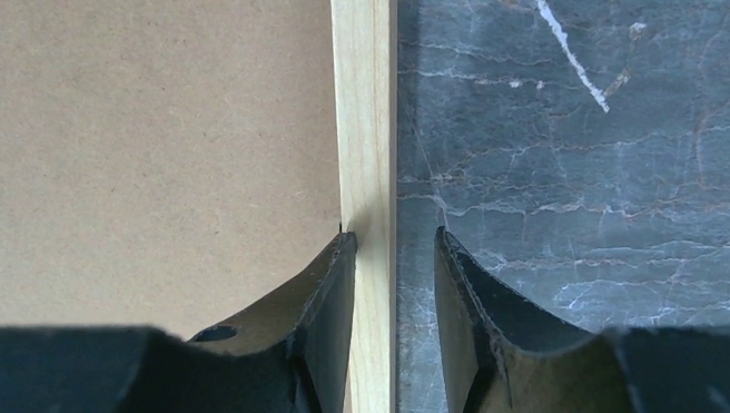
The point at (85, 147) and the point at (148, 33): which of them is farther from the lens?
the point at (85, 147)
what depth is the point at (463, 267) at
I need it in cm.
about 11.0 centimetres
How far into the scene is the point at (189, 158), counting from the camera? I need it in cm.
about 16.7 centimetres
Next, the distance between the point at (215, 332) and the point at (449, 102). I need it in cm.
about 9.5 centimetres
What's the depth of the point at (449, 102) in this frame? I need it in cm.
about 14.2 centimetres
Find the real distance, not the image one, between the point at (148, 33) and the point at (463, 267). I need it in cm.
about 11.7 centimetres
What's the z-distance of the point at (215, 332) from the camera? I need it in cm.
about 7.7 centimetres
